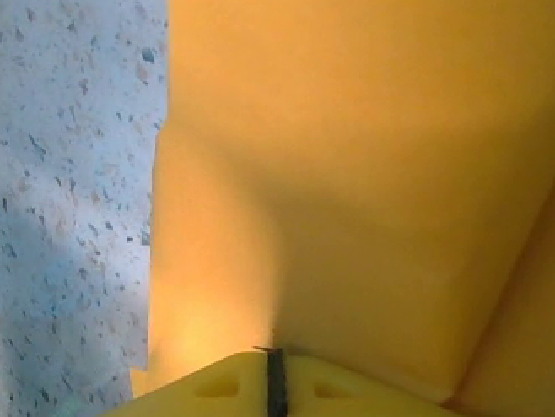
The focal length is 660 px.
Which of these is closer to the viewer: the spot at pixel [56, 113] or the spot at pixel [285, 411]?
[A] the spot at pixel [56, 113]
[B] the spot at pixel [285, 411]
B
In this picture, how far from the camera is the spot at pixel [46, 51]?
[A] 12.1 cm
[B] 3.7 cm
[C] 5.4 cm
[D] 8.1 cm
A
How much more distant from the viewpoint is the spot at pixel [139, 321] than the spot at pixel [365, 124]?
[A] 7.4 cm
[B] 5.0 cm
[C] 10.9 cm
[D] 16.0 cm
B
